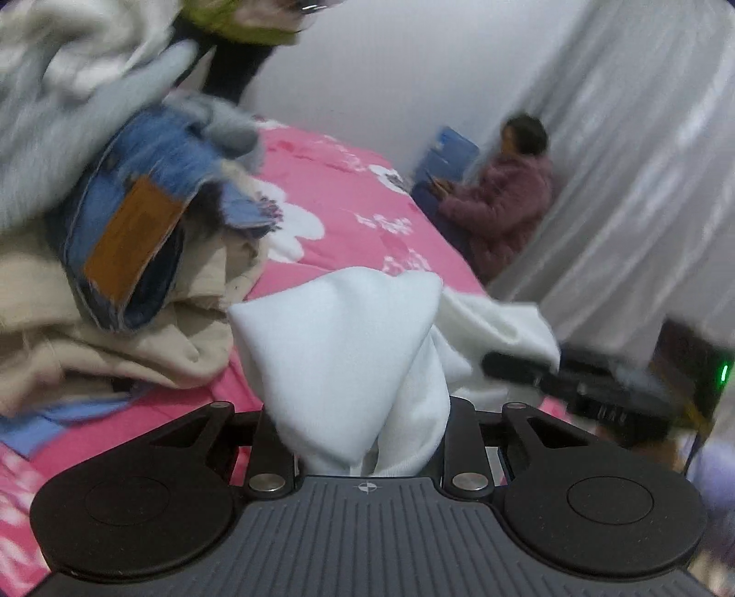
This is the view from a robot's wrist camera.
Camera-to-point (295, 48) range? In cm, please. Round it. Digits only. 114
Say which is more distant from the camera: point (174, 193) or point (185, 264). point (185, 264)
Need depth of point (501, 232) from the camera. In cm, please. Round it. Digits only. 127
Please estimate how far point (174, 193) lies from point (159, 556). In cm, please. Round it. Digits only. 17
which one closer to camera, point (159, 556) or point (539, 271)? point (159, 556)
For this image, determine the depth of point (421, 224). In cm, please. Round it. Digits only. 79
